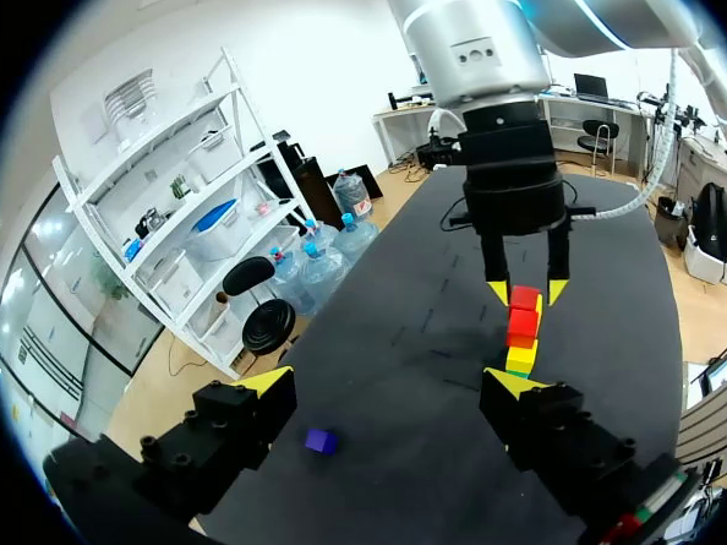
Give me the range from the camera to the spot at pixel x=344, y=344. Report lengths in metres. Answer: 0.43
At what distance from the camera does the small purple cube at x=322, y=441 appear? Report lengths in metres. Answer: 0.29
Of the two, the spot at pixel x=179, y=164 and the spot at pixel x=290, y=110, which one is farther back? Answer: spot at pixel x=290, y=110
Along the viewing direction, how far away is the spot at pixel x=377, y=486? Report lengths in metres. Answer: 0.24
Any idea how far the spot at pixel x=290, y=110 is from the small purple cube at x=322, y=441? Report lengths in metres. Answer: 2.33
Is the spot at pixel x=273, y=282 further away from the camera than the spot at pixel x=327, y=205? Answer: no
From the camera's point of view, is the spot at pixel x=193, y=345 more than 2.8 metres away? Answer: no
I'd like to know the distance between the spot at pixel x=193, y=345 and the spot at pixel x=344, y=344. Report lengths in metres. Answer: 1.25
